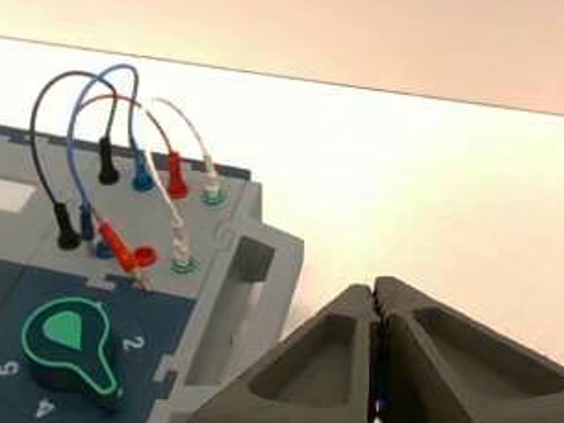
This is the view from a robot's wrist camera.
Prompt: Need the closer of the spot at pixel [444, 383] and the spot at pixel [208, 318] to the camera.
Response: The spot at pixel [444, 383] and the spot at pixel [208, 318] differ in depth, and the closer of them is the spot at pixel [444, 383].

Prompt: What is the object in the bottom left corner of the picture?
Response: It is a dark rotary knob with a green outline and a green mark on top.

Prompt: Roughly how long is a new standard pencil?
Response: A new standard pencil is about 19 centimetres long.

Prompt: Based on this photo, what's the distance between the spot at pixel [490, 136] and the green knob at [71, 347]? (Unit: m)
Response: distance from the spot at pixel [490, 136] to the green knob at [71, 347] is roughly 0.416 m

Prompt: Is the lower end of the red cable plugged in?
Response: No, it is out of its socket and lying at a slant with its metal tip showing.

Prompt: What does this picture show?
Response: A robot gripper is next to a grey panel with black, blue, red and white cables and a numbered dial, on a pale surface.

